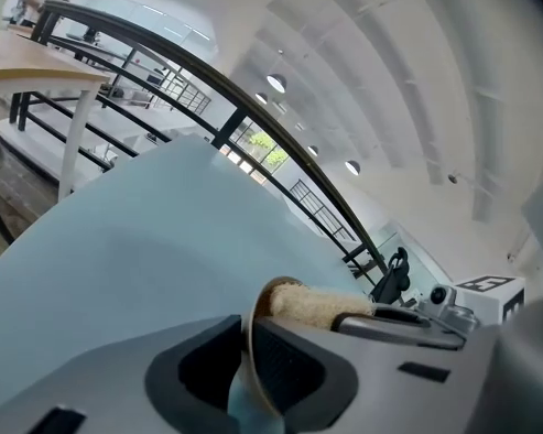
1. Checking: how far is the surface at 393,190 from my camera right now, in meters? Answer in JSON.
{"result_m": 5.013}
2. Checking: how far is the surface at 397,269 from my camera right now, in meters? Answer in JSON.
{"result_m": 0.975}
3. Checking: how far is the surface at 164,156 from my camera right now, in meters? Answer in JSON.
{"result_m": 0.259}
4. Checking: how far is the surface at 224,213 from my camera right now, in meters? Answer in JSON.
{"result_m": 0.289}
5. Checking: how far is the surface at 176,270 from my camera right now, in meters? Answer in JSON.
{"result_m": 0.135}
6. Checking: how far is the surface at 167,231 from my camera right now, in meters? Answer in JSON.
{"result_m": 0.158}
